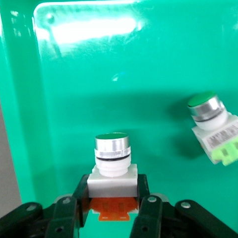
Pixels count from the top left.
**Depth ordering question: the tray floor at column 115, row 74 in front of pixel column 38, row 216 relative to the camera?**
No.

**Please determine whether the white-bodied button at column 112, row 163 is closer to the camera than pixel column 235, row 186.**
Yes.

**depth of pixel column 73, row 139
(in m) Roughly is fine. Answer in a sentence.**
The z-distance from the camera to pixel column 73, row 139 is 0.20 m.

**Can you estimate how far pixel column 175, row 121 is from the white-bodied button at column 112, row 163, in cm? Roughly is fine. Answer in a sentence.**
The white-bodied button at column 112, row 163 and pixel column 175, row 121 sit about 8 cm from each other.

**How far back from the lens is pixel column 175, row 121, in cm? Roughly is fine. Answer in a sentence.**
The camera sees pixel column 175, row 121 at a depth of 19 cm.

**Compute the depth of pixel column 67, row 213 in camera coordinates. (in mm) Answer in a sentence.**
The range from the camera to pixel column 67, row 213 is 105 mm.

